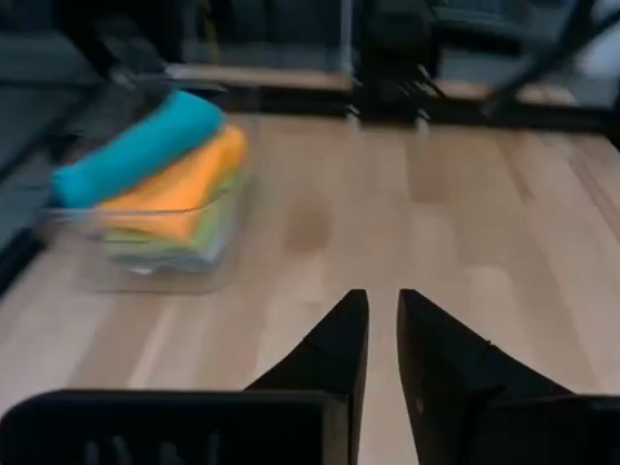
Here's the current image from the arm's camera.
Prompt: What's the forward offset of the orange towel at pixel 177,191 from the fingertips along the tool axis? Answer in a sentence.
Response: The along-axis distance from the fingertips to the orange towel at pixel 177,191 works out to 271 mm.

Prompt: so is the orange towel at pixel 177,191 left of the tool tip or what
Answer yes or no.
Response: yes

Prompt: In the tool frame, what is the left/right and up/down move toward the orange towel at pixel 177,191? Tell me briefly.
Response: Move 163 mm left and 35 mm down.

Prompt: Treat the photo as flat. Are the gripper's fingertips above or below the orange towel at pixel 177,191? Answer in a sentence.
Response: In the photo, the gripper's fingertips are below the orange towel at pixel 177,191.

